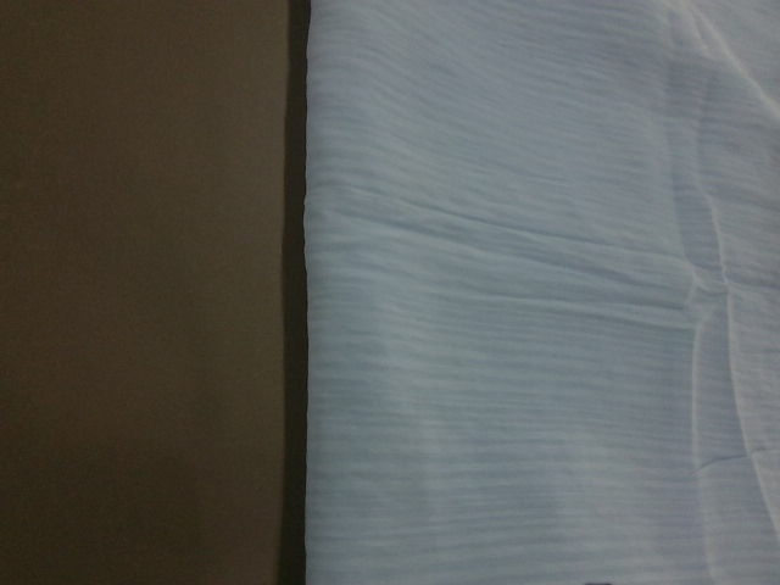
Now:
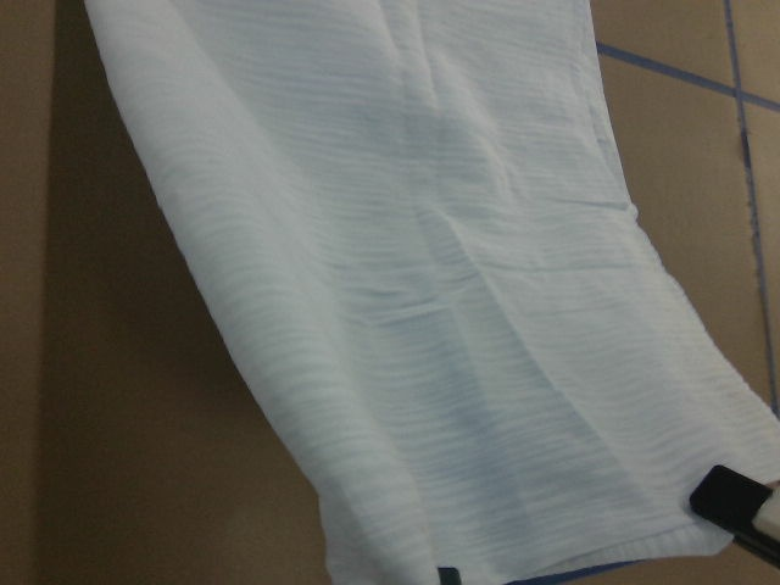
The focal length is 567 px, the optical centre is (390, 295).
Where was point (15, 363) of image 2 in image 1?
[236, 566]
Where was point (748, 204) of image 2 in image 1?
out of view
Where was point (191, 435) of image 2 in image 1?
out of view
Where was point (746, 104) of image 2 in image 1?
out of view
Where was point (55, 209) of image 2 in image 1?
[288, 331]
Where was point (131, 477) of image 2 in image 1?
out of view
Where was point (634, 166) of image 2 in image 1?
out of view
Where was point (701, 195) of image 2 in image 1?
out of view
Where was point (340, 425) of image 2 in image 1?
out of view
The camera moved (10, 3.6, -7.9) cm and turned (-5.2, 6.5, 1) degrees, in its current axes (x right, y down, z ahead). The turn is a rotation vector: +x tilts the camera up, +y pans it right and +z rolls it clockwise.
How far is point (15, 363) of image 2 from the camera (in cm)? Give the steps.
Match in image 1: (236, 566)
Lens distortion: small
Without the rotation = (236, 566) rotated by (5.2, -6.5, -1) degrees = (176, 517)
Parallax in x = 176 - 15 = 161 px
Pixels from centre = 176 - 390 = -214 px
Depth = (focal length · move right - pixels from centre · move ahead) / parallax = (567 · 10 - (-214) · (-7.9)) / 161 = (5670 - 1690.6) / 161 = 3979.4 / 161 = 24.7 cm
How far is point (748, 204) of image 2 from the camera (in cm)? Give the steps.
Match in image 1: out of view, so can't triangulate
Depth by eye ≈ 52.9 cm
